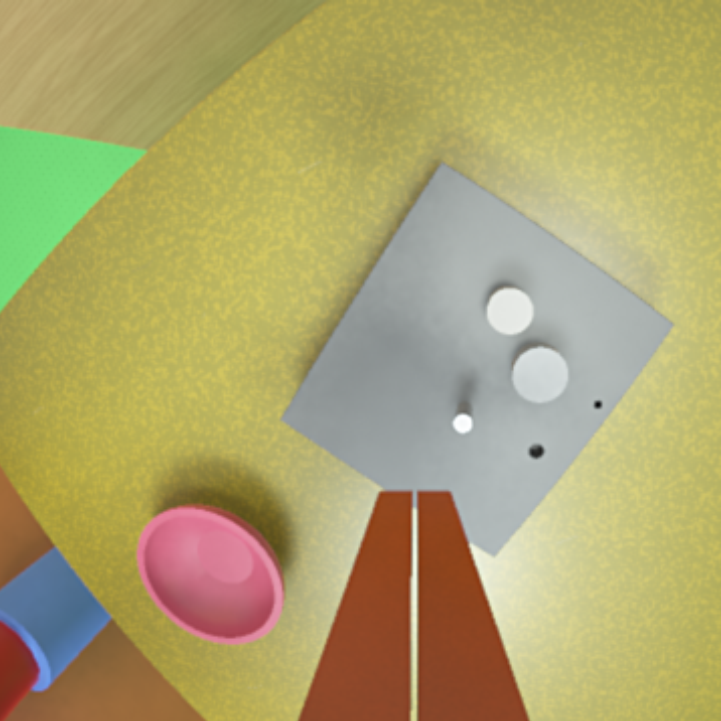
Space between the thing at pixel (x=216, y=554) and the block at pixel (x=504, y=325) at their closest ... 3 inches
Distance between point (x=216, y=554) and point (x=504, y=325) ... 9 inches
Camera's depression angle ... 73 degrees
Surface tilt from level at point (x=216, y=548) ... 0 degrees
